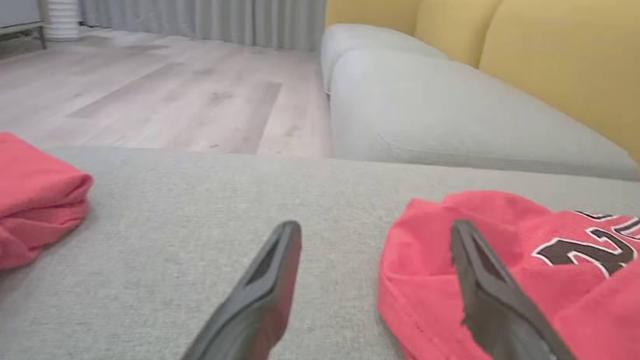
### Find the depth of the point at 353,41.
1.723 meters

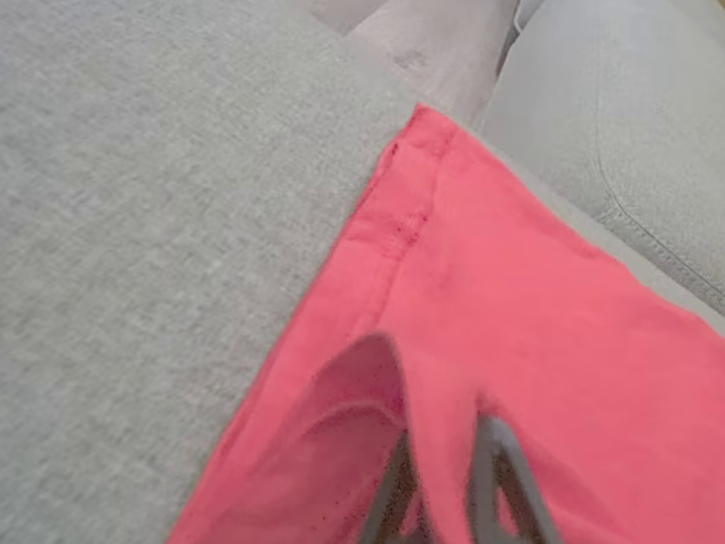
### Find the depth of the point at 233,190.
0.202 meters

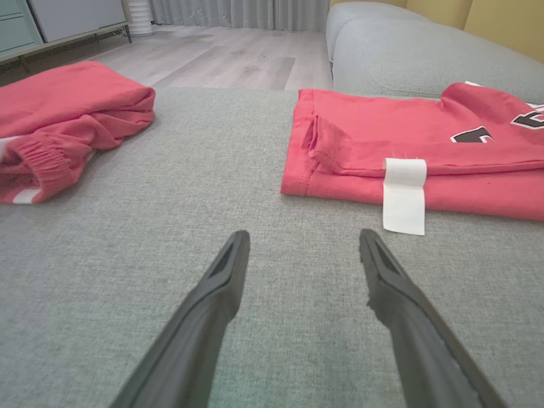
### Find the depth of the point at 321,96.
0.324 meters

